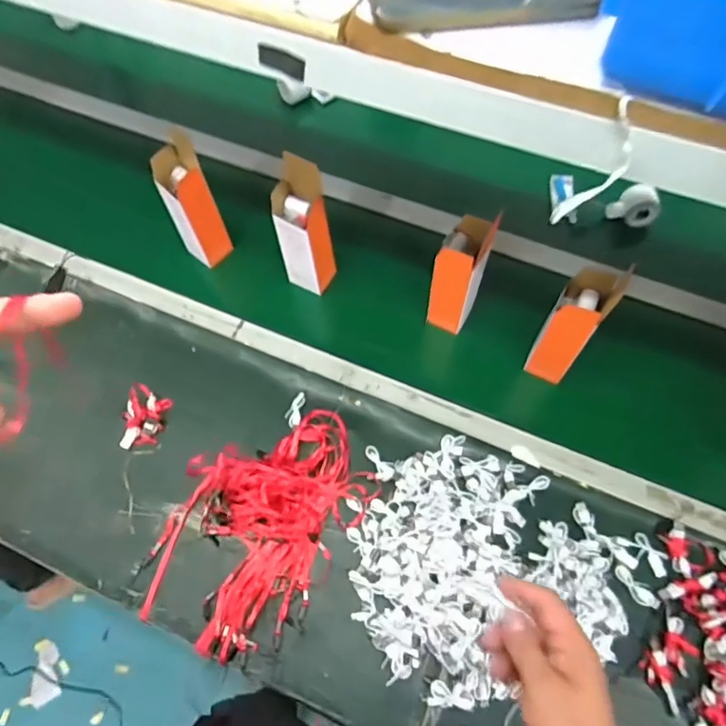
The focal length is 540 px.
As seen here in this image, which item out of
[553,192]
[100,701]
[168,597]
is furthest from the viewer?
[100,701]

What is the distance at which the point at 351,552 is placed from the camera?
0.732 meters

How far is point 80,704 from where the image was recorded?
1.333 m

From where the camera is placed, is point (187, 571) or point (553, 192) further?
point (553, 192)

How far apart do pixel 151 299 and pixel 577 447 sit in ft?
3.981

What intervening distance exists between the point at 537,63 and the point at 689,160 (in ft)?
0.391

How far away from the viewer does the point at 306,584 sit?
2.360 feet

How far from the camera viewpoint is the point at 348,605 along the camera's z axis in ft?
2.336

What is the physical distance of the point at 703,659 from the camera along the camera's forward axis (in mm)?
666

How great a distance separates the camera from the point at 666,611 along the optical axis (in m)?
0.693

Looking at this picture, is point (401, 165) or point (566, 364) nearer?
point (566, 364)

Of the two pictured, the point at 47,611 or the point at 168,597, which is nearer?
the point at 168,597

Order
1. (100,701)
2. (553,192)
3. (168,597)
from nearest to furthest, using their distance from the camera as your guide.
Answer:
(168,597), (553,192), (100,701)

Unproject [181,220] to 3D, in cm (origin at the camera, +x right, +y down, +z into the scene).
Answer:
(-29.7, -23.2, 88.2)

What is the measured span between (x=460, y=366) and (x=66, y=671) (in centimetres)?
124.3

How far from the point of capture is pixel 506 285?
1.092 m

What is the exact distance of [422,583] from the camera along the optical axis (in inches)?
26.92

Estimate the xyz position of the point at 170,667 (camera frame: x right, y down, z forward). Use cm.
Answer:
(-48.4, 76.6, 135.7)

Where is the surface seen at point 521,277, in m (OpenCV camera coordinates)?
(0.312, -0.169, 1.062)

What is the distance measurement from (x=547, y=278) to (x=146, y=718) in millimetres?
1378

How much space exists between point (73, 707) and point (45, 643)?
0.171 meters

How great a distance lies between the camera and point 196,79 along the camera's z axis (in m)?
1.167

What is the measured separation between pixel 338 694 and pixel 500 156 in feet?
3.177
